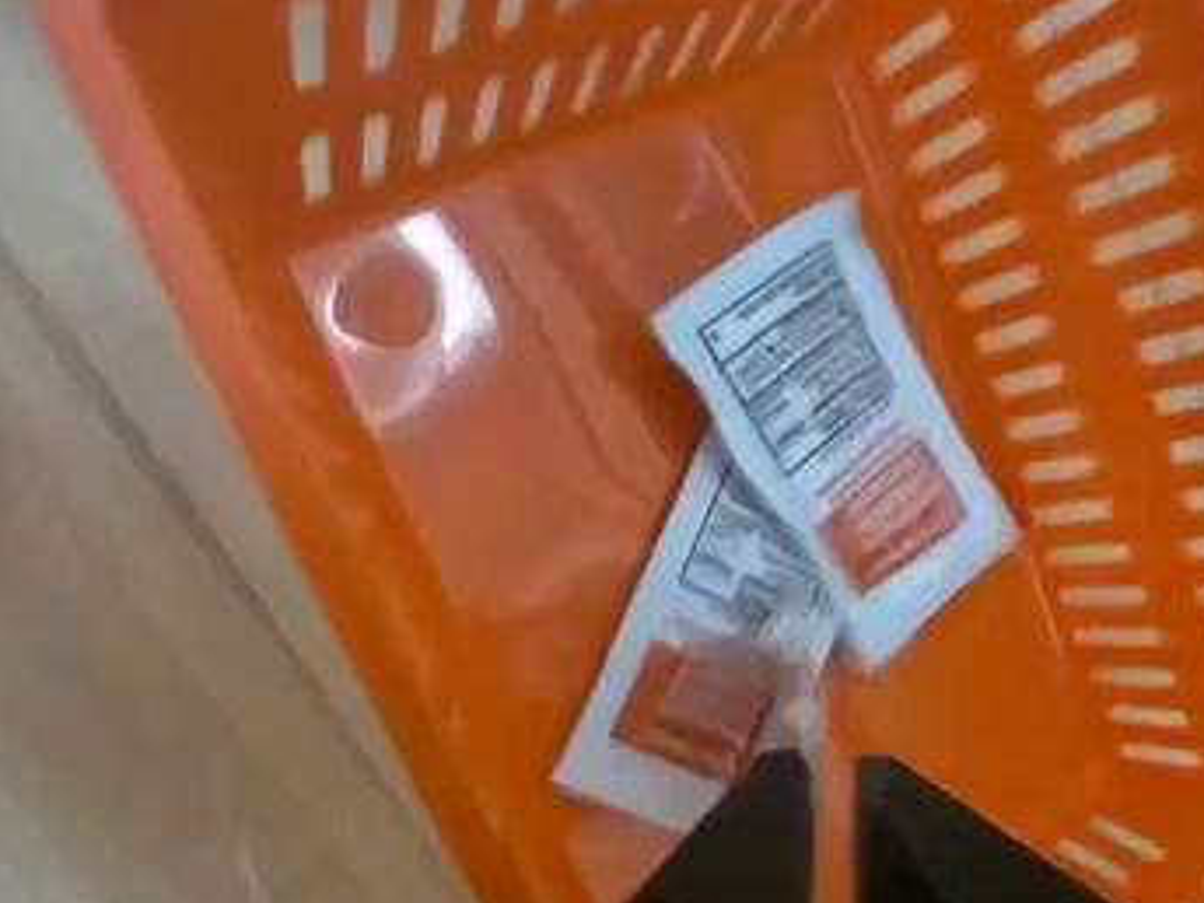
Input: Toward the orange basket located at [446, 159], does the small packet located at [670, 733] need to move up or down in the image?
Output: Up.
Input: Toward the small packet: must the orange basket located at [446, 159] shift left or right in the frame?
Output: Right.
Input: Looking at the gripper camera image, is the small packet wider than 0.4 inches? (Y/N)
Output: Y.
